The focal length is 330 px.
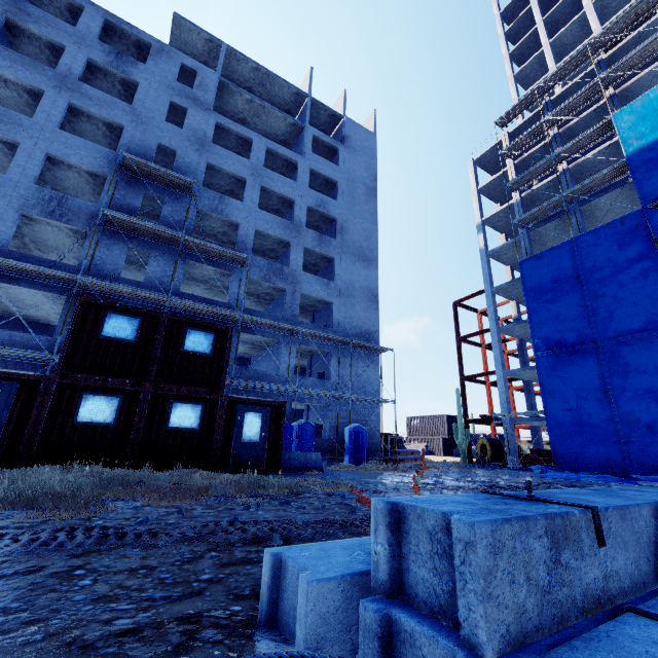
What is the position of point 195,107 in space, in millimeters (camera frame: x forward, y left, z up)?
(24125, 9763, 16247)

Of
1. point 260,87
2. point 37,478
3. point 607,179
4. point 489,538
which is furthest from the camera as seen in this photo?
point 260,87

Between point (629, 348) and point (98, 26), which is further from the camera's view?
point (98, 26)

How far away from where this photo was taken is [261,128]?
30125 millimetres

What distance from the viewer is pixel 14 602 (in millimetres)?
2027

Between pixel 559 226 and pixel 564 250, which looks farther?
pixel 559 226

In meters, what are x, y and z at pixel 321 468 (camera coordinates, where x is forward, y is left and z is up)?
(13.49, 0.32, -5.71)

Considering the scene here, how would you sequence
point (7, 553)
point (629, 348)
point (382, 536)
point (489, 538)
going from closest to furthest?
point (489, 538) → point (382, 536) → point (7, 553) → point (629, 348)

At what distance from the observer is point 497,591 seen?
1.12 metres

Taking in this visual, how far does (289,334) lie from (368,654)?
21963 mm

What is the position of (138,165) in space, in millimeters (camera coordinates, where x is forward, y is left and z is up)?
(19594, 11358, 9766)

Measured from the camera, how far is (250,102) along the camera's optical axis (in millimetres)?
27906

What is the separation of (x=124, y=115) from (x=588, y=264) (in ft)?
106

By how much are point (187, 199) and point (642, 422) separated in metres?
30.7

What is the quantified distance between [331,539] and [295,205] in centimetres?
2610

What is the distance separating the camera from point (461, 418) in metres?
28.2

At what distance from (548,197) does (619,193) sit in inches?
258

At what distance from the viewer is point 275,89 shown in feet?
101

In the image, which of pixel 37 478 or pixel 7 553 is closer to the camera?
pixel 7 553

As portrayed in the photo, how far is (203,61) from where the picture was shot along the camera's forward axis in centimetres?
2872

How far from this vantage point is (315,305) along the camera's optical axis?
91.5 ft

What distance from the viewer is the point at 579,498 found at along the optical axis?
1968 millimetres

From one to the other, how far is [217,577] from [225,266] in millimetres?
21192
